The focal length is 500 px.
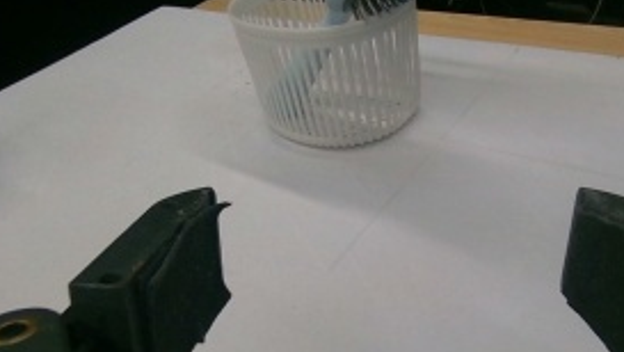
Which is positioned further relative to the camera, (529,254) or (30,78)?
(30,78)

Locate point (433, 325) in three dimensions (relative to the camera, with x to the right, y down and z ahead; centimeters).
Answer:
(5.8, 7.2, 23.0)

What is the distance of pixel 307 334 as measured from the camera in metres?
0.242

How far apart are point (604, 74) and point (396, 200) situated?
0.665ft

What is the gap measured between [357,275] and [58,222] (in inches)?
8.94

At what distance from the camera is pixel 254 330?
252mm

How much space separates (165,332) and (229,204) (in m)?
0.266

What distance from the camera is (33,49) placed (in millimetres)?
1071

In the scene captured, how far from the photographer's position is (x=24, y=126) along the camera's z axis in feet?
1.659

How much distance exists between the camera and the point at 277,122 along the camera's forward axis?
37.5 centimetres

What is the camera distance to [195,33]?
2.016 ft

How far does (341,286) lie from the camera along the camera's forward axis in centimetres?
26.2

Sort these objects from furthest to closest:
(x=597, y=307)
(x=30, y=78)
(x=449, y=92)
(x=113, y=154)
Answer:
1. (x=30, y=78)
2. (x=113, y=154)
3. (x=449, y=92)
4. (x=597, y=307)

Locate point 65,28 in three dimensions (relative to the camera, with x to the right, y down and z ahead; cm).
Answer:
(-51.5, -30.8, 110.7)

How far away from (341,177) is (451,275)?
0.367ft

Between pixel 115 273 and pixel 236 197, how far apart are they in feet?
0.898

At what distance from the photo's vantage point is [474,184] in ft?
0.989

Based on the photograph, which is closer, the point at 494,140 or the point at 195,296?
the point at 195,296

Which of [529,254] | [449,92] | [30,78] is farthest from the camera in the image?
[30,78]

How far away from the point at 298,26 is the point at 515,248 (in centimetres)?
25.7

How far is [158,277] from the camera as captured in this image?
73 millimetres

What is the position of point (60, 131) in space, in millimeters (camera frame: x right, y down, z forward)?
(-230, -40, 481)

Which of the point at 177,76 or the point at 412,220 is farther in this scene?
the point at 177,76
